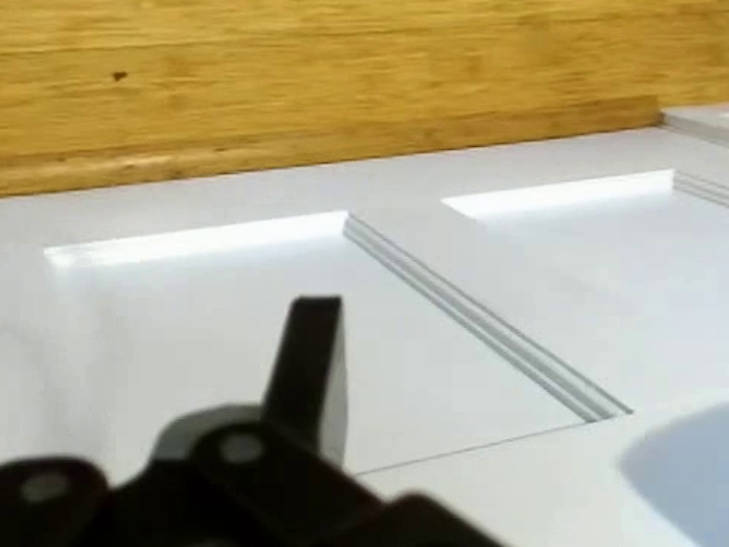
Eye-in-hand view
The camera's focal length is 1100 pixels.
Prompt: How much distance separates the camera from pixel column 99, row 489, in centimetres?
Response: Approximately 11.3 cm.

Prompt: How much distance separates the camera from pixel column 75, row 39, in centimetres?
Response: Approximately 117.1 cm.

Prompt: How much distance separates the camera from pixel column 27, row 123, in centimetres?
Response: Approximately 118.1 cm.

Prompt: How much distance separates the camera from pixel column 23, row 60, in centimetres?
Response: Approximately 116.0 cm.

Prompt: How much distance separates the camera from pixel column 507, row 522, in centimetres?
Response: Approximately 52.4 cm.

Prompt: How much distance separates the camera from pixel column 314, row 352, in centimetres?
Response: Approximately 14.0 cm.

